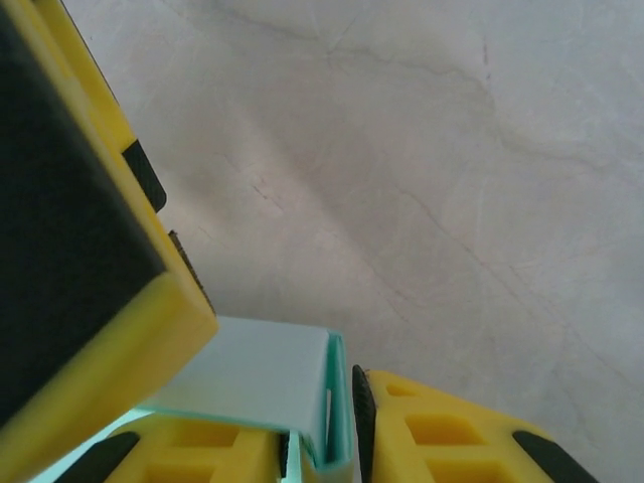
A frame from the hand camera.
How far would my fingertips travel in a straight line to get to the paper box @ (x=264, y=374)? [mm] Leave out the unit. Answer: 23
